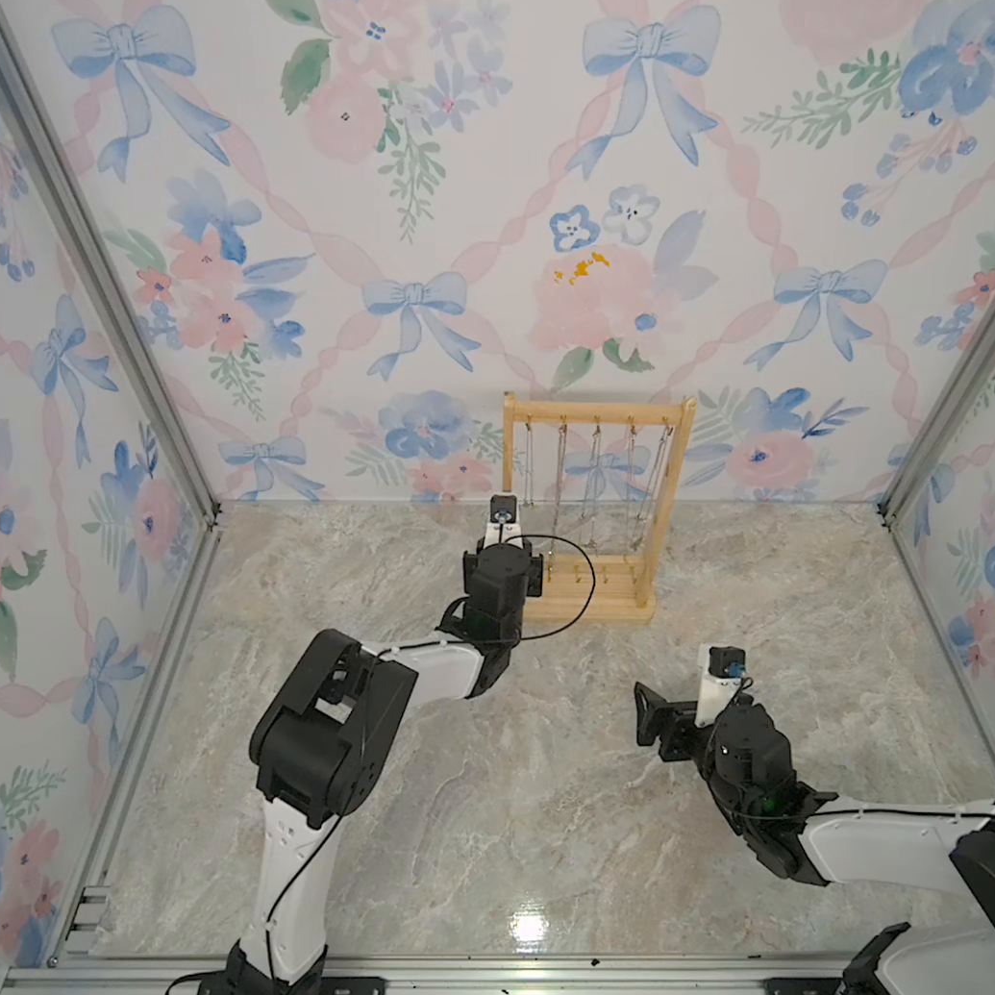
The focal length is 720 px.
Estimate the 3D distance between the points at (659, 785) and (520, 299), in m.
0.676
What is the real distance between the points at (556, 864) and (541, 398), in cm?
66.6
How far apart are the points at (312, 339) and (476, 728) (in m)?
0.597
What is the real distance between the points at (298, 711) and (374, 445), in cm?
68.6
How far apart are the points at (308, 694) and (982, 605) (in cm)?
97.5
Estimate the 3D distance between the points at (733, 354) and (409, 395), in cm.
48.5
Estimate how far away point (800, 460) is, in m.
1.199
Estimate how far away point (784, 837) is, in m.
0.663
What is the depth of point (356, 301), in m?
0.982
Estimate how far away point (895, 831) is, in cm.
56.0
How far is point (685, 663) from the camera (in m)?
1.043
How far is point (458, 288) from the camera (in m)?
0.969
